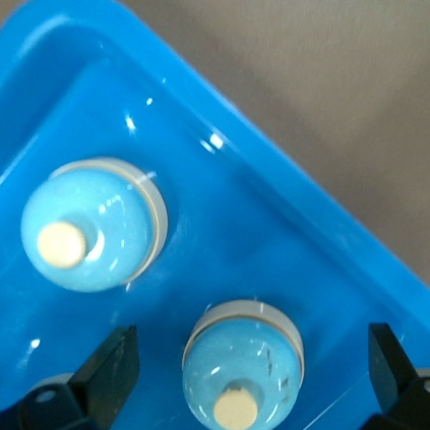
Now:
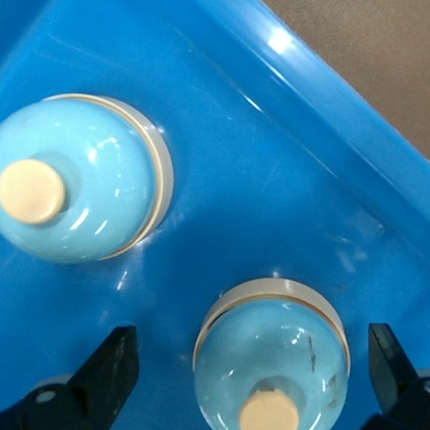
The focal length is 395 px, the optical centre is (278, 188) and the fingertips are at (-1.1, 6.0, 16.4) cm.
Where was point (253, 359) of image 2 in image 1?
[226, 365]
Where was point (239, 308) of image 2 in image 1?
[218, 324]
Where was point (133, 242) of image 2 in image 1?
[138, 272]
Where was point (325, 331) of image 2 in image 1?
[282, 344]
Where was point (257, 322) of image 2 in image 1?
[231, 336]
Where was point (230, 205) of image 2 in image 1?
[213, 242]
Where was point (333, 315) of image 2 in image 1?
[293, 330]
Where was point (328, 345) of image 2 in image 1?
[284, 355]
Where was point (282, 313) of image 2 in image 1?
[250, 330]
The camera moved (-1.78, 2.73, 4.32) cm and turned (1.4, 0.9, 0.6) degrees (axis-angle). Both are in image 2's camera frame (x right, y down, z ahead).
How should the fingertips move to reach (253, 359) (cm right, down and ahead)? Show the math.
Match in image 1: (226, 365)
Lens distortion: small
Without the rotation = (226, 365) rotated by (-1.4, -0.9, -0.6) degrees = (221, 378)
Parallax in x = 221 - 253 = -32 px
Pixels from centre = 221 - 278 = -57 px
Depth = (focal length · move right - pixels from centre · move ahead) / parallax = (395 · (-1.78) - (-57) · 4.32) / (-32) = (-703.1 - (-246.24)) / (-32) = -456.86 / (-32) = 14.3 cm
Right of the camera = (x - centre x) · depth / focal length = (253 - 278) · 14.3 / 395 = -0.9 cm
Down from the camera = (y - centre y) · depth / focal length = (359 - 188) · 14.3 / 395 = 6.2 cm
From the fingertips = (right, down, depth) - fingertips = (-0.9, 6.2, 14.3) - (-1.1, 6.0, 16.4) = (0.2, 0.2, -2.1) cm
Would the fingertips close on that exact spot? yes
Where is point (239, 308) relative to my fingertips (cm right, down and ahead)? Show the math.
Match in image 1: (218, 324)
Lens distortion: small
Without the rotation = (218, 324) rotated by (-1.4, -0.9, -0.6) degrees = (213, 336)
Parallax in y = 336 - 308 = 28 px
Pixels from centre = 336 - 188 = 148 px
Depth = (focal length · move down - pixels from centre · move ahead) / parallax = (395 · 2.73 - 148 · 4.32) / 28 = (1078.35 - 639.36) / 28 = 438.99 / 28 = 15.7 cm
Right of the camera = (x - centre x) · depth / focal length = (239 - 278) · 15.7 / 395 = -1.6 cm
Down from the camera = (y - centre y) · depth / focal length = (308 - 188) · 15.7 / 395 = 4.8 cm
From the fingertips = (right, down, depth) - fingertips = (-1.6, 4.8, 15.7) - (-1.1, 6.0, 16.4) = (-0.5, -1.2, -0.7) cm
Would the fingertips close on that exact spot? maybe
